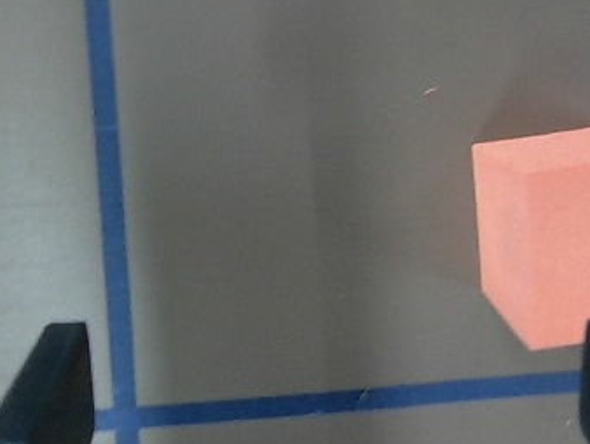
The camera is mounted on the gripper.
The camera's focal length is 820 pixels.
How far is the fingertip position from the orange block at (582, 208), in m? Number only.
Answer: 0.151
